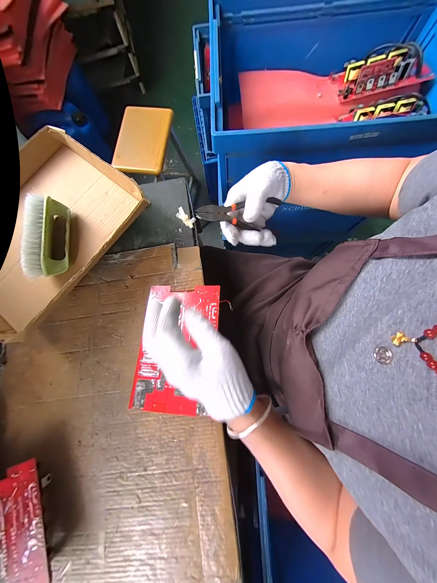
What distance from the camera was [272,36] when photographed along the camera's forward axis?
1.582 feet

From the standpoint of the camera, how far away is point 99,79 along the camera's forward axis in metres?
1.224

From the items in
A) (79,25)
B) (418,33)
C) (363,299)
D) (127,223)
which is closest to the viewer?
(363,299)

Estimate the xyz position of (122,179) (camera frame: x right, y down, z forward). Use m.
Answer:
(-0.163, -0.190, 0.329)

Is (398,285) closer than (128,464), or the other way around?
(398,285)

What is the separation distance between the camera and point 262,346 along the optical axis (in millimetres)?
458

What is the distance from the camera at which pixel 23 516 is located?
28.2cm

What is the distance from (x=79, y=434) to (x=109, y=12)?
1.825m

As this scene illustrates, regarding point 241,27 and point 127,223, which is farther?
point 241,27

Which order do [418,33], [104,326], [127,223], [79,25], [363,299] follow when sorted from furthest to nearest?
1. [79,25]
2. [418,33]
3. [104,326]
4. [127,223]
5. [363,299]

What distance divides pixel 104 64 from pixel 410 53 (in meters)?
1.590

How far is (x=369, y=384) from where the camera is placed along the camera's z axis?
165 mm

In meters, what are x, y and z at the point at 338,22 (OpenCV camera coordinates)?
(0.284, -0.636, 0.459)

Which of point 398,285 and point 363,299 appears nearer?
point 398,285

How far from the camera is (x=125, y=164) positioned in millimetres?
790

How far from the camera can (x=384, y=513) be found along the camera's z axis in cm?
14.1

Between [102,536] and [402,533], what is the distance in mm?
424

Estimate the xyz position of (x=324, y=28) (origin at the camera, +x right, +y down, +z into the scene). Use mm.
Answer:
(256, -637, 470)

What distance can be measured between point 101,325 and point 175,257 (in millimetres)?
193

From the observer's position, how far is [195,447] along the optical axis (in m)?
0.328

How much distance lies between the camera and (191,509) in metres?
0.311

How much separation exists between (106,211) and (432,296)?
42.9 cm

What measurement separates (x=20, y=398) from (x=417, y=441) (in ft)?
1.819
